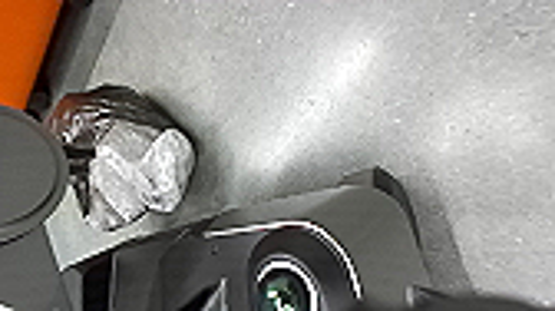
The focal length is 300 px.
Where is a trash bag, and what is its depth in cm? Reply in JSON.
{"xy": [127, 147], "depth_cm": 58.5}
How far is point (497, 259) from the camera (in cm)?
38.2
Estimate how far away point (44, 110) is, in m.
1.145
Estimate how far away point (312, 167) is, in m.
0.530
